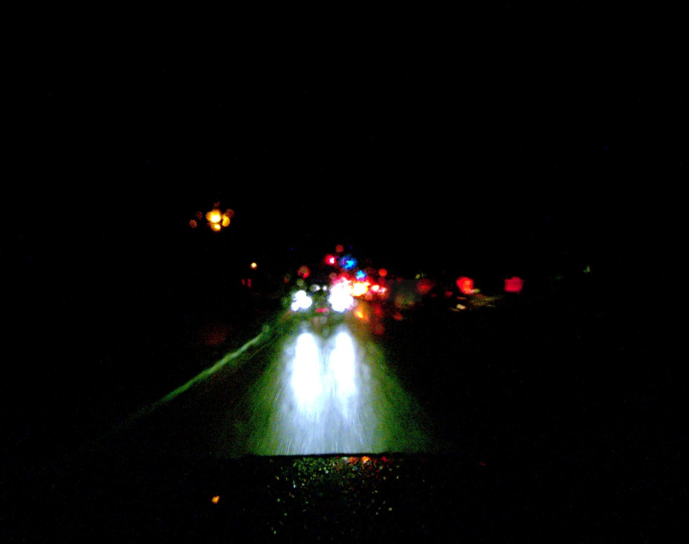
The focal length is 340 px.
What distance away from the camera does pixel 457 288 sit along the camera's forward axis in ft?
44.9

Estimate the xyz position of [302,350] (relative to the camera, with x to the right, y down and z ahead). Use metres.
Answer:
(-1.06, 1.97, 8.40)

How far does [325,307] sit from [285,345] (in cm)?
507

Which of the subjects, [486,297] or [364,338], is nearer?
[364,338]

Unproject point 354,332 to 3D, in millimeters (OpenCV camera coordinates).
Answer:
(322, 1999, 11160)

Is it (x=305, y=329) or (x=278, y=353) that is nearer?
(x=278, y=353)

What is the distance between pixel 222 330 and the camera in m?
11.5

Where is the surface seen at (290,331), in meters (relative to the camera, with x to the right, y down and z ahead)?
(-1.89, 2.07, 11.61)

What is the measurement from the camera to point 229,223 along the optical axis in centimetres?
2116

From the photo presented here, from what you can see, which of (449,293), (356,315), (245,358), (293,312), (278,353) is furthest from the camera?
(293,312)

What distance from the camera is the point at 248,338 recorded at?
30.8 ft

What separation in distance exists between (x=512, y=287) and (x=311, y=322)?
24.5 feet

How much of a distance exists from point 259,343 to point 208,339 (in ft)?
5.32

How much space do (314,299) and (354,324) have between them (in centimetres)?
187

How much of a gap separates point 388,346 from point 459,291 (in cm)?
575

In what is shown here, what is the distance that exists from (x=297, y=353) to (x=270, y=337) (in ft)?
8.73

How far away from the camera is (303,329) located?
11879 mm

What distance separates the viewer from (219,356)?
7.09 meters

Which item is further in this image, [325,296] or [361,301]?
[361,301]

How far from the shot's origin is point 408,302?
1010 inches

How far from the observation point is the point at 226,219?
2158cm

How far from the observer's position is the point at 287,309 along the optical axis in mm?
19287

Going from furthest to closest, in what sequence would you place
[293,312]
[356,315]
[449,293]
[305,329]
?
[293,312]
[356,315]
[449,293]
[305,329]
